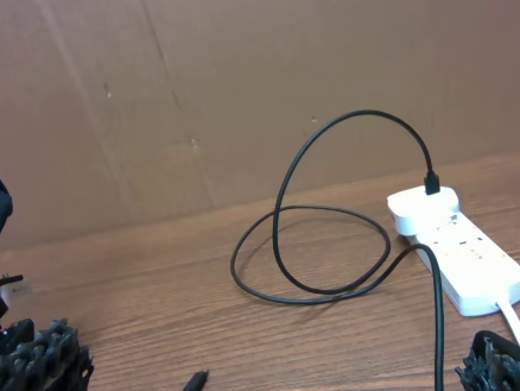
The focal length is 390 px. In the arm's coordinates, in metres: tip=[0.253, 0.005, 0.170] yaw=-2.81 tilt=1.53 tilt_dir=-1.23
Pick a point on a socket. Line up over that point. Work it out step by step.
Socket: at (458, 252)
Going straight down, the gripper lands: below the image
Error right in the image ≈ 0.128 m
Error up in the image ≈ 0.230 m
Image right, in the arm's axes = (cos(yaw), sin(yaw)) = (cos(-2.81), sin(-2.81)) = (-0.946, -0.326)
Image up, in the arm's axes = (-sin(yaw), cos(yaw)) = (0.326, -0.946)
Move = error right × image right + error up × image up = 0.128 × (-0.946, -0.326) + 0.230 × (0.326, -0.946) = (-0.046, -0.259) m
Goal = tip + move = (0.253, 0.005) + (-0.046, -0.259) = (0.207, -0.254) m
Distance to move = √((-0.046)² + (-0.259)²) = 0.263 m
Lined up before the move (within 0.02 m)? 0.263 ≥ 0.02, so no
